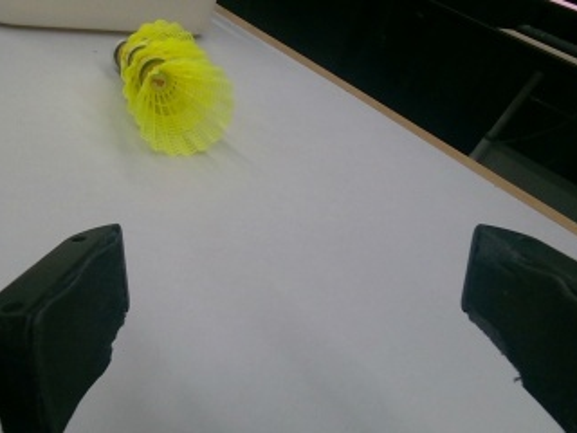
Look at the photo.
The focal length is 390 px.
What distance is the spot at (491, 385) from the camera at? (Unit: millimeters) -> It's about 204 mm away.
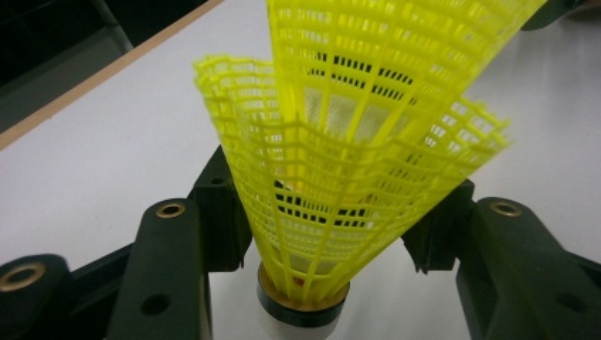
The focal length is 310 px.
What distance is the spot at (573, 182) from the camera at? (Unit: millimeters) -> It's about 159 mm away.
